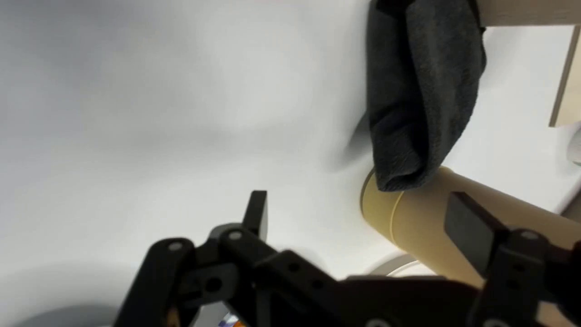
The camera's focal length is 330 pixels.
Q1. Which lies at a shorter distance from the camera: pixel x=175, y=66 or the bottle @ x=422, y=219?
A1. It's pixel x=175, y=66.

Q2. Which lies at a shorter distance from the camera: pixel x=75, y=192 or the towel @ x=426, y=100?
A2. It's pixel x=75, y=192.

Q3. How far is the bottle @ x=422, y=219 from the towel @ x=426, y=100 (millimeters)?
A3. ~101 mm

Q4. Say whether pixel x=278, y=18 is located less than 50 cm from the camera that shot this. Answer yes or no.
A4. Yes.

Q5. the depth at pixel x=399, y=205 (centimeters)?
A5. 30.9 cm or so.

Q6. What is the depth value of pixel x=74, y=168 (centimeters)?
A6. 22.0 cm from the camera.

